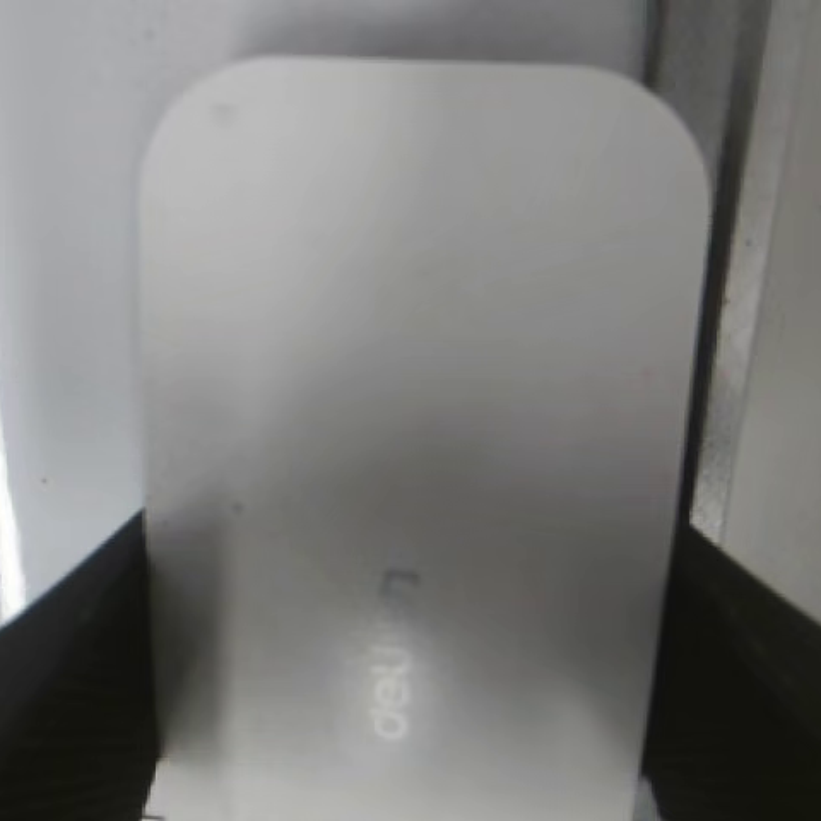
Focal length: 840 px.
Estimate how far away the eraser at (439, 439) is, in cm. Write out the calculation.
True size: about 5.9 cm
Edge pixels: (147, 439), (683, 439)
Apparent size = 683 - 147 = 536 px
Distance from the camera = focal length * true size / apparent size = 840 * 5.9 / 536 = 9.2 cm
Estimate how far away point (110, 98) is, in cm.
12.3
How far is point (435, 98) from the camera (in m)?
0.086
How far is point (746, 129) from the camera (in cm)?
11.2
